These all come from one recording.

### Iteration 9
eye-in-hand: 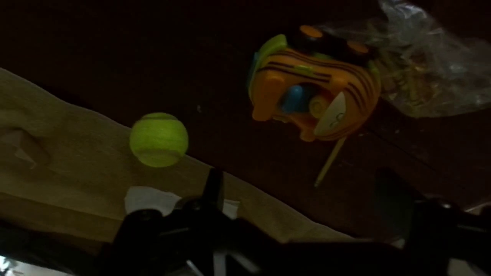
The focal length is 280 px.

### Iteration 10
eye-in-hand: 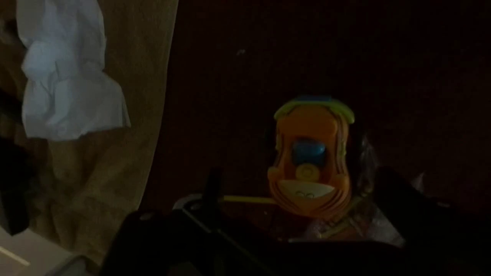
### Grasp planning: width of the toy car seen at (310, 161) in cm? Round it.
6 cm.

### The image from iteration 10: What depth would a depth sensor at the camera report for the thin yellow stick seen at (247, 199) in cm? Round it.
33 cm.

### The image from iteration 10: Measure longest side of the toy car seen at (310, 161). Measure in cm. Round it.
11 cm.

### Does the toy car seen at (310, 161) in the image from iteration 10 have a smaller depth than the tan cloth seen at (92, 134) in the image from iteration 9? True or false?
True.

